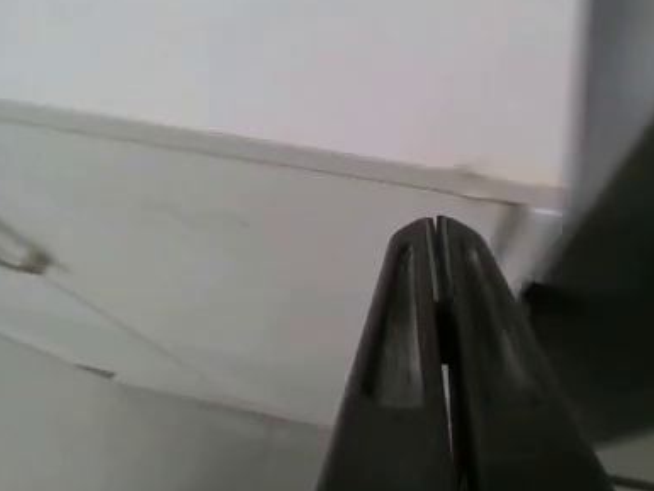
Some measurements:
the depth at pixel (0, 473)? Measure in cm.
104.6 centimetres.
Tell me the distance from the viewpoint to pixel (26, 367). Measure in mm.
Around 1109 millimetres.
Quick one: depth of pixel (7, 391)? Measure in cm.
Maybe 109.9 centimetres.
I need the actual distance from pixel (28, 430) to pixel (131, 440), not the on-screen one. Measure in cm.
I get 19.8 centimetres.
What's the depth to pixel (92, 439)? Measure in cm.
103.5 centimetres, roughly.
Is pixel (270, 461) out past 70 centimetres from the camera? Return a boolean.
true
